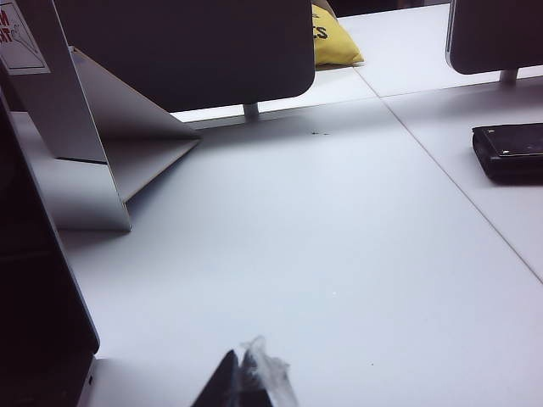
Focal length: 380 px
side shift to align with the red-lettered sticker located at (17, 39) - left: 7.6 inches
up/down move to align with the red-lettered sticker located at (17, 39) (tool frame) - up: 1.3 inches
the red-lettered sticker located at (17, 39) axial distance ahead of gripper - 9.8 inches
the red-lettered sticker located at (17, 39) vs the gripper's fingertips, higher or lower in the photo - higher
